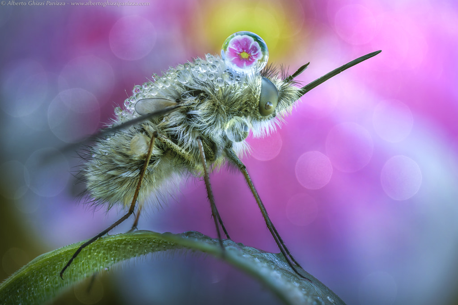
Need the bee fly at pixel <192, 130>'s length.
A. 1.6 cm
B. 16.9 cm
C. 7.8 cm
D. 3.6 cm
A

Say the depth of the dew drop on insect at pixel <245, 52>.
2.3 cm

